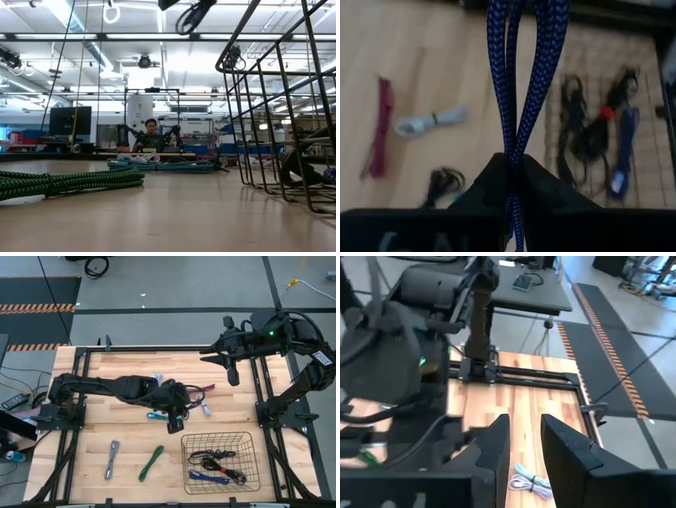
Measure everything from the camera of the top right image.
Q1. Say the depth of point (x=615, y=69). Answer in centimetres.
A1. I'd say 46.4 centimetres.

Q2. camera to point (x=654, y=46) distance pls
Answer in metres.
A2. Roughly 0.501 metres.

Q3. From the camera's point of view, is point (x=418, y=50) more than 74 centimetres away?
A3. no

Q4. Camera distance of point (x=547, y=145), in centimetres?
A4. Somewhere near 38.9 centimetres.

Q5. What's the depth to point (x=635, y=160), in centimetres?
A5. About 39.9 centimetres.

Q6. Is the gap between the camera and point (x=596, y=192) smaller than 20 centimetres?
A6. no

